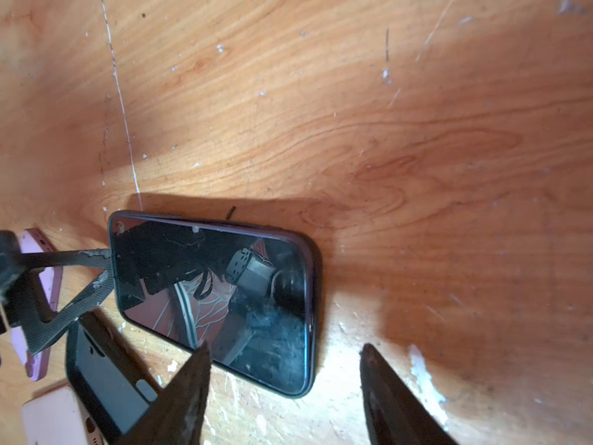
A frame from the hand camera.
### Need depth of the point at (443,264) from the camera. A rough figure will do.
4 inches

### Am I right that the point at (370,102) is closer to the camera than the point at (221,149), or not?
yes

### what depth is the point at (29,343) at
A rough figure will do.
6 inches

